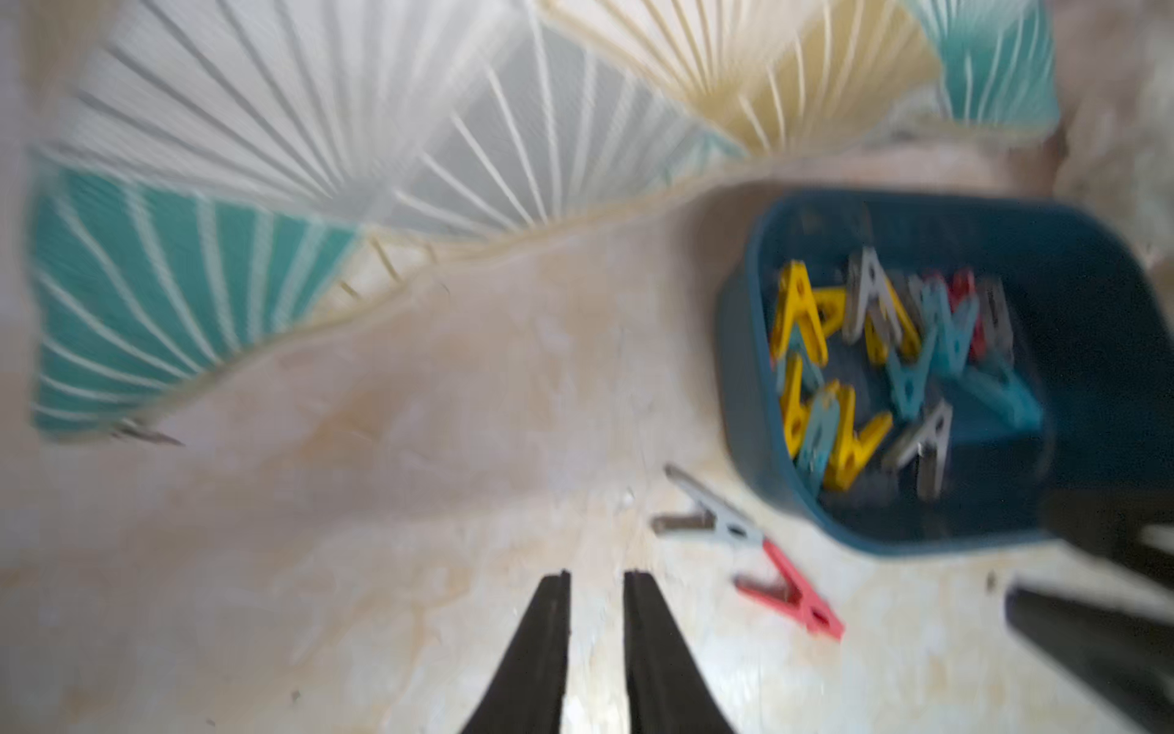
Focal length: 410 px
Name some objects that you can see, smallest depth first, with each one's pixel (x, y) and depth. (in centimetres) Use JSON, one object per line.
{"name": "patterned fabric", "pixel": [219, 180], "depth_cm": 10.4}
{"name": "gray clothespin", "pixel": [718, 520], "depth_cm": 21.2}
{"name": "red clothespin", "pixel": [798, 600], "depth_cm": 21.3}
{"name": "light blue clothespin", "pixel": [812, 460], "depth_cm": 22.2}
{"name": "yellow clothespin", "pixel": [795, 415], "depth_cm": 23.1}
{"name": "yellow clothespin", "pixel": [852, 451], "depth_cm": 23.1}
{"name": "yellow clothespin", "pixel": [796, 306], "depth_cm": 23.3}
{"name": "light blue clothespin", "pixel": [812, 378], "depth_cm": 23.9}
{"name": "gray clothespin", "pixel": [928, 440], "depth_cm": 24.1}
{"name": "gray clothespin", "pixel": [867, 283], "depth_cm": 24.5}
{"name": "light blue clothespin", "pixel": [908, 384], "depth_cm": 24.8}
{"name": "yellow clothespin", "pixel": [830, 302], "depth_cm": 25.2}
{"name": "light blue clothespin", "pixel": [956, 328], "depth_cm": 25.5}
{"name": "yellow clothespin", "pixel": [910, 347], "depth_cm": 25.7}
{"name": "light blue clothespin", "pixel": [997, 386], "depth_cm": 25.9}
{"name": "gray clothespin", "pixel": [994, 313], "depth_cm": 27.0}
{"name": "red clothespin", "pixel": [963, 285], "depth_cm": 27.7}

